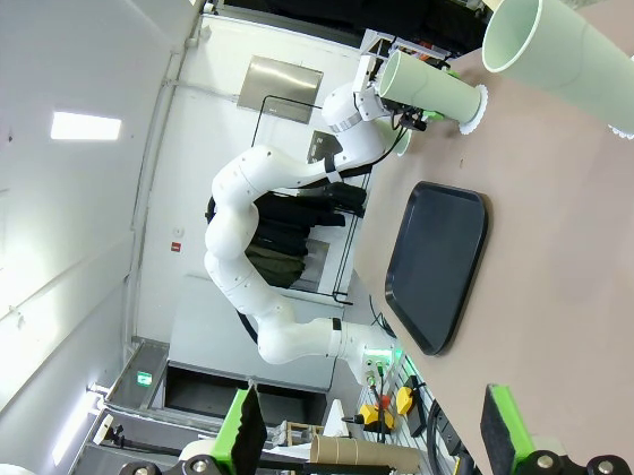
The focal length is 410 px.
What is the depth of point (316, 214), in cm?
423.3
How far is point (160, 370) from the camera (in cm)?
426.7
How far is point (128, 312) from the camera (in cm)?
415.1
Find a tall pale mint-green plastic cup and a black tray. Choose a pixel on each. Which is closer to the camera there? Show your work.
Tall pale mint-green plastic cup: pixel (539, 43), depth ≈ 24.1 cm
Black tray: pixel (442, 235), depth ≈ 69.0 cm
Depths: 24.1 < 69.0
Answer: tall pale mint-green plastic cup
